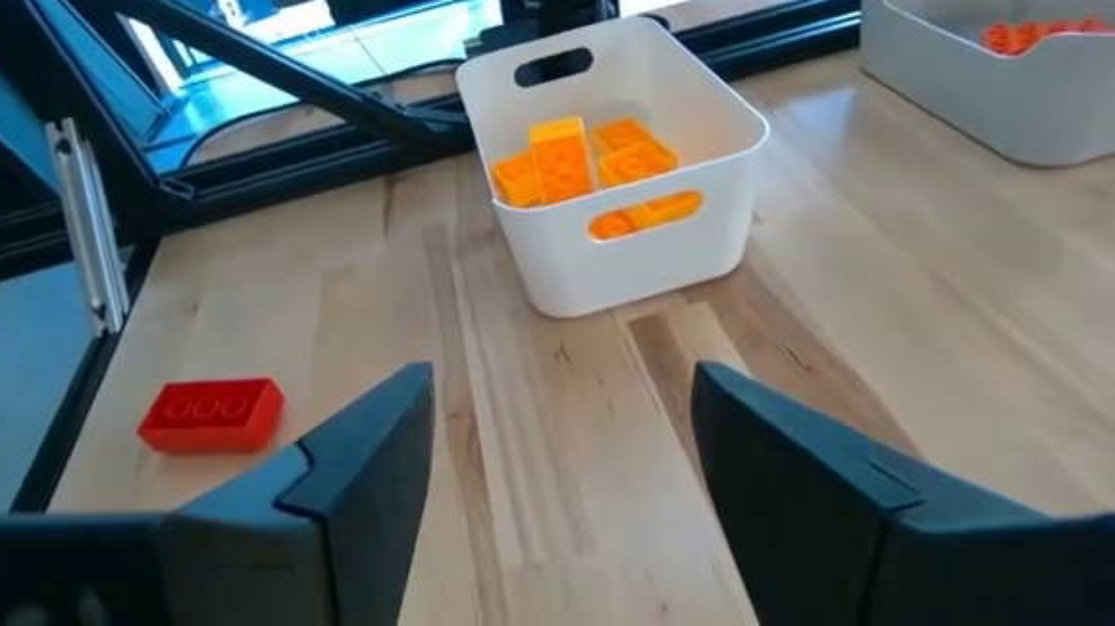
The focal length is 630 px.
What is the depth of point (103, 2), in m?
0.38
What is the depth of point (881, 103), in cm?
43.4
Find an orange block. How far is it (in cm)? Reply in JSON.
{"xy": [557, 137], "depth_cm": 36.0}
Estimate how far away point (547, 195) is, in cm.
38.0
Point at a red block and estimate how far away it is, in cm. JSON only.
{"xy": [210, 415], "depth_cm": 31.4}
